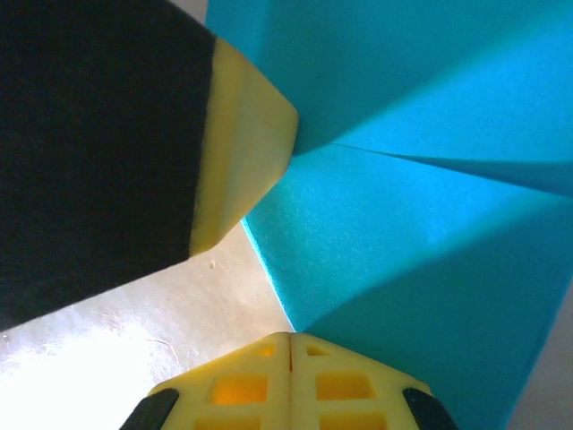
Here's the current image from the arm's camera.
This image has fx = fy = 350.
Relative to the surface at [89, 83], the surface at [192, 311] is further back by 0.071 m.
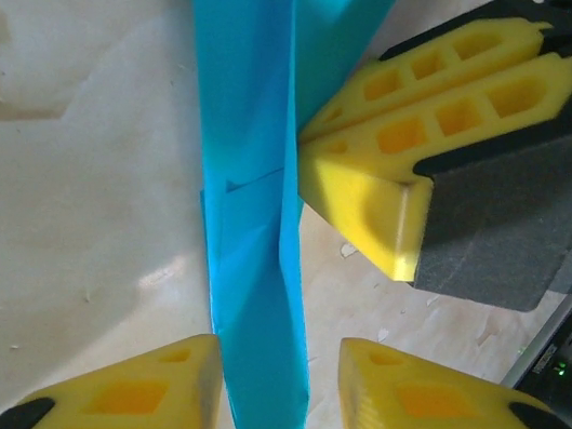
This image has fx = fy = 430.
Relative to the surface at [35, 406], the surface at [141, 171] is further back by 0.033 m.
